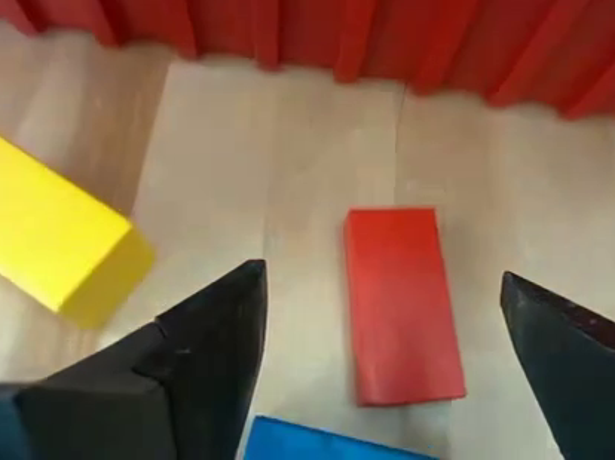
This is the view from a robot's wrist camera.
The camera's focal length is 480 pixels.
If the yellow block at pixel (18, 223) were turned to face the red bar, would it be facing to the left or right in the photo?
Right
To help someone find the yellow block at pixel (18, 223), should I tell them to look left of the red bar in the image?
Yes
